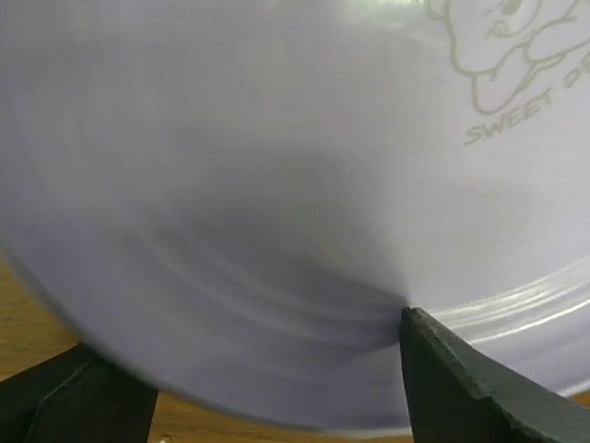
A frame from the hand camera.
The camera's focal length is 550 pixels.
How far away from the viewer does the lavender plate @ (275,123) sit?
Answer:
In camera coordinates, the lavender plate @ (275,123) has a depth of 11.5 cm.
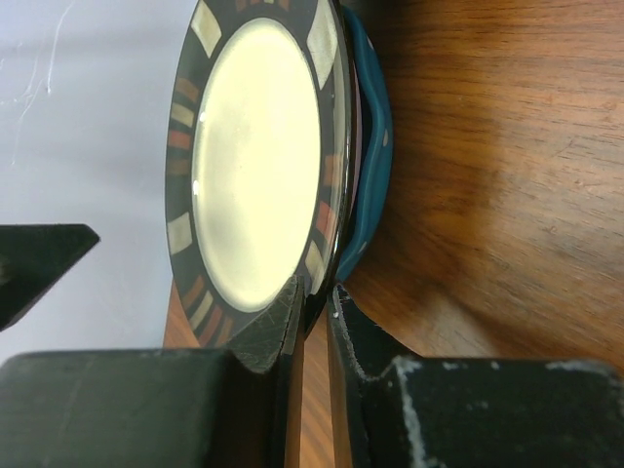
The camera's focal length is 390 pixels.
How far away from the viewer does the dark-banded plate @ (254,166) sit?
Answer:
In camera coordinates, the dark-banded plate @ (254,166) has a depth of 21.6 cm.
